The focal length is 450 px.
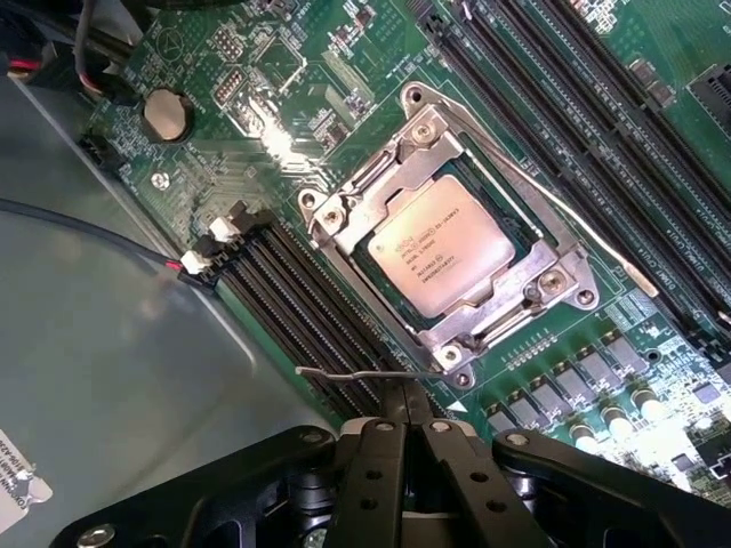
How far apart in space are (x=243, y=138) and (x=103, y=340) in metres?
0.093

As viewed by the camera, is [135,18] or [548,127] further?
[135,18]

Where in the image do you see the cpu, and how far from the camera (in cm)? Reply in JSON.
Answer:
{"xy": [439, 246], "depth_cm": 16.4}

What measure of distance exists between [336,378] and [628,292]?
11.9cm

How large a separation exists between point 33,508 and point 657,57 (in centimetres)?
21.4

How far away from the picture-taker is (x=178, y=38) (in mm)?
180

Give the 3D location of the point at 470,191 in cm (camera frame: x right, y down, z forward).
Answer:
(3.8, -3.2, 16.1)

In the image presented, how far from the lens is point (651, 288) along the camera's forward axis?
15.0cm

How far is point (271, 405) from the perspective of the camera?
19.1 centimetres

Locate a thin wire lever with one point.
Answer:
(343,373)

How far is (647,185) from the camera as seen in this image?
5.78 inches

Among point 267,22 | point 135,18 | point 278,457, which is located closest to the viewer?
point 278,457

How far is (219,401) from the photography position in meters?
0.171

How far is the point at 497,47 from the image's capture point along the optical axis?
5.83 inches

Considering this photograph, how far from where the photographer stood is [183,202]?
198 mm

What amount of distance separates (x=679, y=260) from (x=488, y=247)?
62 millimetres

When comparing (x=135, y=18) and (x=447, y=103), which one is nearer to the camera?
(x=447, y=103)

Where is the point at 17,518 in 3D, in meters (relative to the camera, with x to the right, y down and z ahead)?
(-0.080, 0.056, 0.103)

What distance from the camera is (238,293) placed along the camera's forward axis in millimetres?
197
